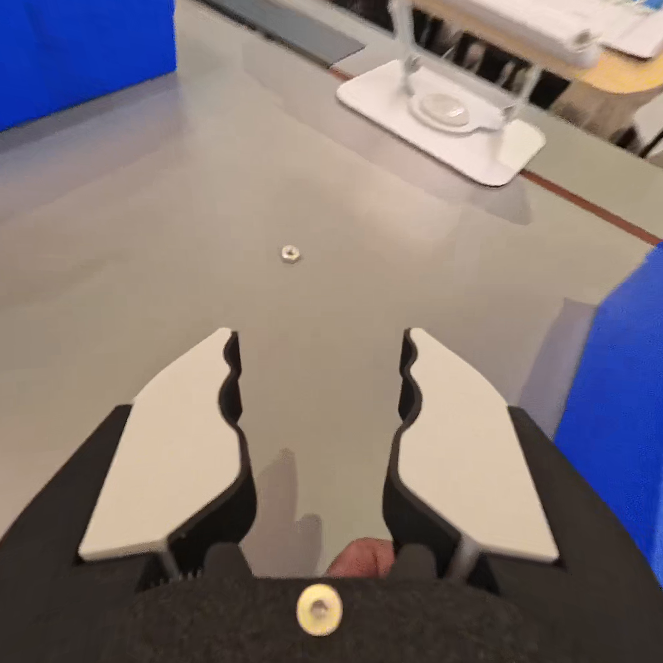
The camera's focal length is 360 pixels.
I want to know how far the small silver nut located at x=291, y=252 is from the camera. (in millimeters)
299
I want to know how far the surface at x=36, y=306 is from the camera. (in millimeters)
232
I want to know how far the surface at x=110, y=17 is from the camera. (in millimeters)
333
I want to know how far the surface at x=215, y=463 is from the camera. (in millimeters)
72
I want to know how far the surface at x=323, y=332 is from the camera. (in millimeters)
263
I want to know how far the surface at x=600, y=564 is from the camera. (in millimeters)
57
